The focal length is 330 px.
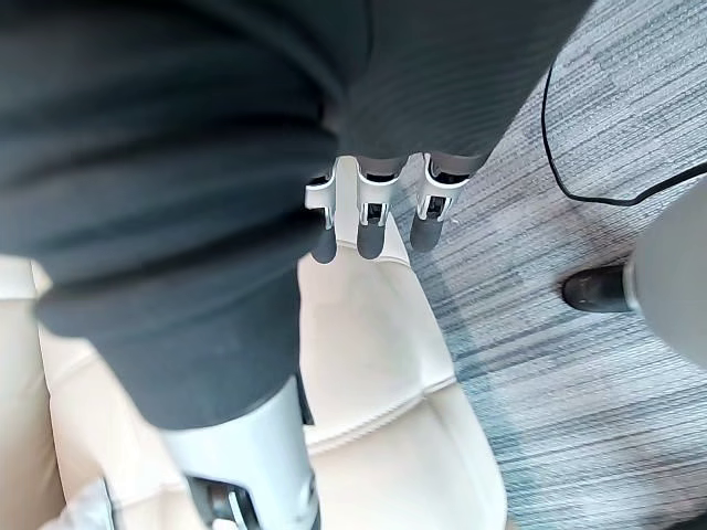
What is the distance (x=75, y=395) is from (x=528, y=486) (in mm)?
706

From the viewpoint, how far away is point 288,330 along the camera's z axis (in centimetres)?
6.9

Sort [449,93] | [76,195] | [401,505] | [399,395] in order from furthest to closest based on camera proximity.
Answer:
[399,395]
[401,505]
[449,93]
[76,195]

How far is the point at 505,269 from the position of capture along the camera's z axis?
1.842 feet

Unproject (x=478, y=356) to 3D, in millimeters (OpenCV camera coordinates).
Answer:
(231, 135, 582)

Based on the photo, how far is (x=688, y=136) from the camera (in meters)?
0.45

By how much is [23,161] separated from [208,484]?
6.7 cm

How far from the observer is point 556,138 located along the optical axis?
52.5cm

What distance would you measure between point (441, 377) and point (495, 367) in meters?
0.17

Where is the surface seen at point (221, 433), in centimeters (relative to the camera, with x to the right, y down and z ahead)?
(-2.4, 3.0, 6.6)

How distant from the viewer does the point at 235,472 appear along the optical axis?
70 millimetres

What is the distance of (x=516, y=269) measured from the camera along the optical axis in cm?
55.4

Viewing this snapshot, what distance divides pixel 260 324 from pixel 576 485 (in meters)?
0.68

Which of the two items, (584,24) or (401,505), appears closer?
(401,505)

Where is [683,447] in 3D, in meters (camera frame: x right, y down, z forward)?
(0.472, 0.237, 0.460)

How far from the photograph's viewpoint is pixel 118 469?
1.321 feet

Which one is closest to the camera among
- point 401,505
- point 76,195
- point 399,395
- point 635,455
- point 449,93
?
point 76,195

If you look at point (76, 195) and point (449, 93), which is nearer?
point (76, 195)

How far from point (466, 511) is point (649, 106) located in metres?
0.59

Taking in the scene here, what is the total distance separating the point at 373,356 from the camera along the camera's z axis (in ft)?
1.08

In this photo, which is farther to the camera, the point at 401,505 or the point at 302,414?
the point at 401,505

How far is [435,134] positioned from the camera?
7.6cm

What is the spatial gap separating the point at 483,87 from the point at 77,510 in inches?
23.48
